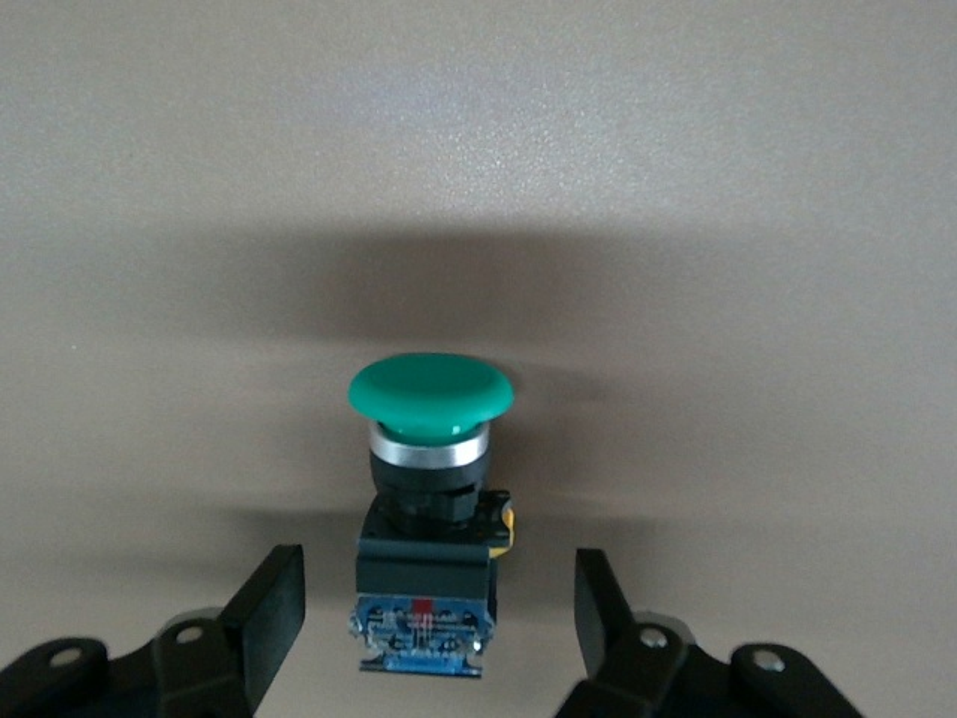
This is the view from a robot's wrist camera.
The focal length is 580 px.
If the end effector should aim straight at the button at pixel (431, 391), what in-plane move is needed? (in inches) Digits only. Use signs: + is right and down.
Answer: [0.0, -2.2]
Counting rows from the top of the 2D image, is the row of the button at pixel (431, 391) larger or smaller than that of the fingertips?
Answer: smaller
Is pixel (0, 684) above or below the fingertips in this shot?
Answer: below
